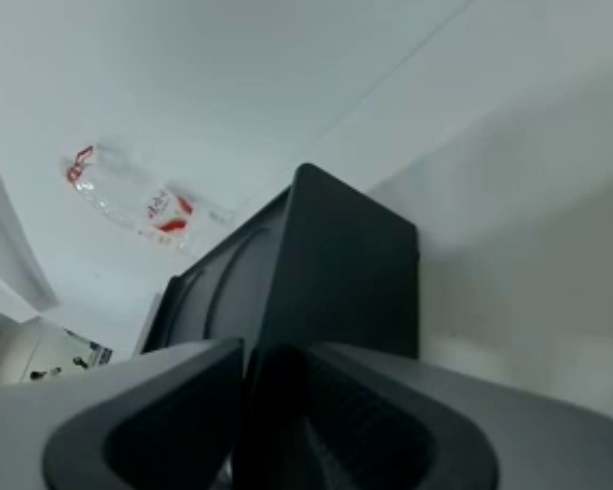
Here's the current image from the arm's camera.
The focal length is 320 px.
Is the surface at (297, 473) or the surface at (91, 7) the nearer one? The surface at (297, 473)
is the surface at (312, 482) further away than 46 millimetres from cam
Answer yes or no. Yes
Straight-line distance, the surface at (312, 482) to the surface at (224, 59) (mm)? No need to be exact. 340 millimetres
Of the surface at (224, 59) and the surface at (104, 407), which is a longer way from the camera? The surface at (224, 59)
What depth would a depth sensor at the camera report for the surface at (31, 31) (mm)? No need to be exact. 266 millimetres
